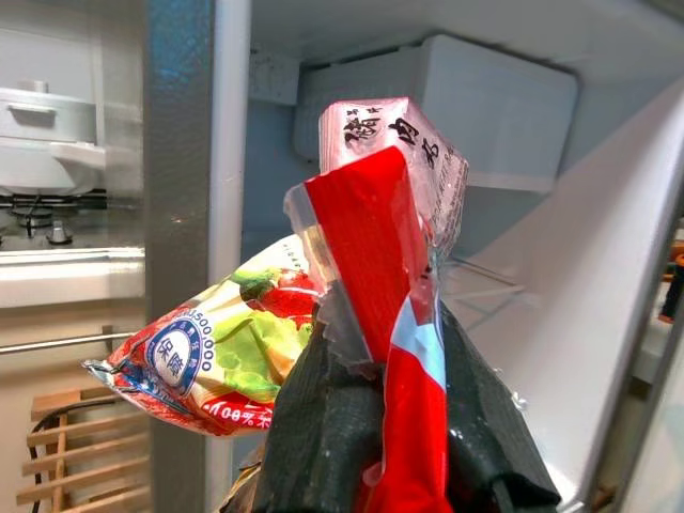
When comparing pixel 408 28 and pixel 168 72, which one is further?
pixel 408 28

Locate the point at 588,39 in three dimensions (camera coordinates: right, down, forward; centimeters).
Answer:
(17.2, -15.4, 30.5)

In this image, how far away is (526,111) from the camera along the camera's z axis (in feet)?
1.252

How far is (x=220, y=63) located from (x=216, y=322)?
0.307 ft

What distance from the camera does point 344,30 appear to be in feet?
1.107

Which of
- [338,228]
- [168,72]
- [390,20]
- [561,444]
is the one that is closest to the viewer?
[338,228]

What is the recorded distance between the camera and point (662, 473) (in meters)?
0.372

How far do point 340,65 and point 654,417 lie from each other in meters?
0.425

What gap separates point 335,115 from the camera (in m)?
0.086

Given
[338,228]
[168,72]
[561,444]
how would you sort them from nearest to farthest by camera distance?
[338,228] → [168,72] → [561,444]

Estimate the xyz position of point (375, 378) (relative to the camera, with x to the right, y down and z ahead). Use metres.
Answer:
(0.004, 0.018, 0.064)

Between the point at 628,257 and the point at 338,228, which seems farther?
the point at 628,257

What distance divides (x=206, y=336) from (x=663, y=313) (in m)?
0.400

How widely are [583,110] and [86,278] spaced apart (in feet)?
1.865

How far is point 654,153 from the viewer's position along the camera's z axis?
35.7 centimetres

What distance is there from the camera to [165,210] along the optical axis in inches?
6.33

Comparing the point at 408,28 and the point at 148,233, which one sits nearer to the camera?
the point at 148,233

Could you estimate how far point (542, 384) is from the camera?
1.484ft

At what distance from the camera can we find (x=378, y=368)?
6.4 centimetres

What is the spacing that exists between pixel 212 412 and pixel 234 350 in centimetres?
1.7

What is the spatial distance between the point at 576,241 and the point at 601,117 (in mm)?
114

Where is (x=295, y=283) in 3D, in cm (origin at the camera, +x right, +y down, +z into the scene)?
(-1.5, 0.8, 13.0)

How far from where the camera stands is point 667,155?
1.152 ft
